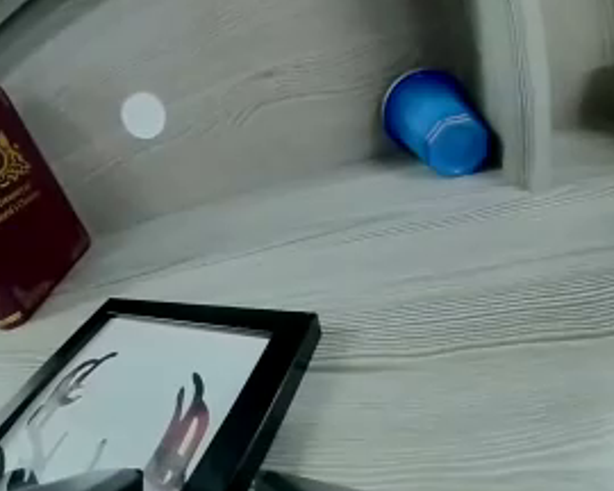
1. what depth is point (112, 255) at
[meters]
~0.312 meters
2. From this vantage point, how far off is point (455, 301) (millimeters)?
~157 millimeters
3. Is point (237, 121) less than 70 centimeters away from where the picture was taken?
yep
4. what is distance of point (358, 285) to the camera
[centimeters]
~18.2 centimeters
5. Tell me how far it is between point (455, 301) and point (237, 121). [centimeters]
~26.0 centimeters
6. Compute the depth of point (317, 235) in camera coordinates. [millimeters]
~238 millimeters
